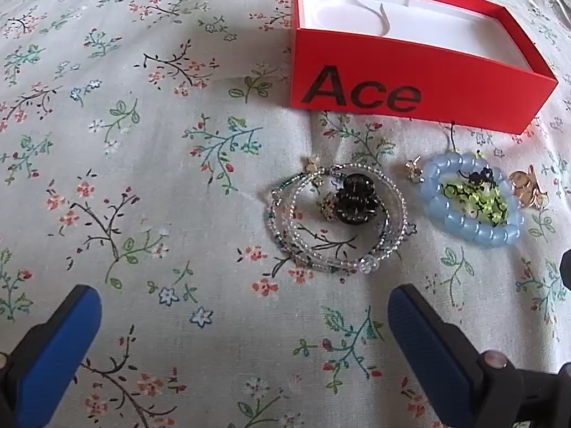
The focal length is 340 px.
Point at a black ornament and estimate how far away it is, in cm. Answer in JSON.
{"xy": [356, 205], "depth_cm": 16.1}
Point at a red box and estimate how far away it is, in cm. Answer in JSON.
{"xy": [371, 72], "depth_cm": 16.8}
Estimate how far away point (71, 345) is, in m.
0.082
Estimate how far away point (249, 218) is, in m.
0.171
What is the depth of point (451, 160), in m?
0.174
